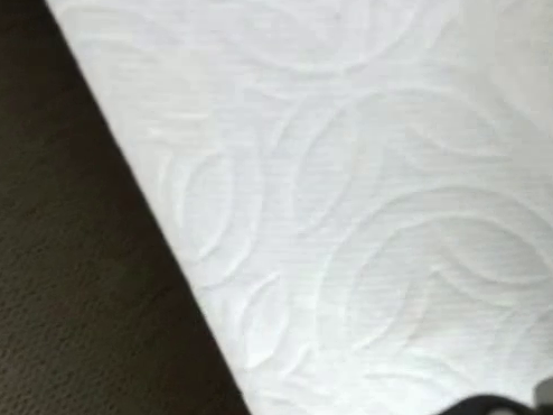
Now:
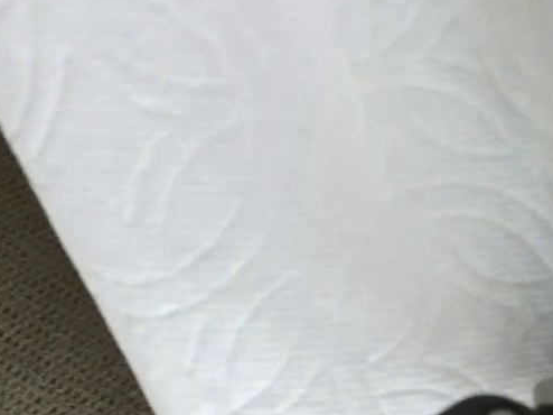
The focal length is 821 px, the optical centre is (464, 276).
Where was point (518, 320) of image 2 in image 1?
moved
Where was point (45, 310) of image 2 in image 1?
out of view
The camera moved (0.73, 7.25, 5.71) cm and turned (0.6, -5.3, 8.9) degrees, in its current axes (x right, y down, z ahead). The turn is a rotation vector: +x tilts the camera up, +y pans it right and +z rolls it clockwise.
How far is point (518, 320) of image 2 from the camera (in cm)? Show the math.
Same point in image 1: it moved, so can't triangulate
Estimated depth ≈ 18.5 cm
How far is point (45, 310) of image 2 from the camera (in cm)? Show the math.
Same point in image 1: out of view, so can't triangulate
Estimated depth ≈ 27.3 cm
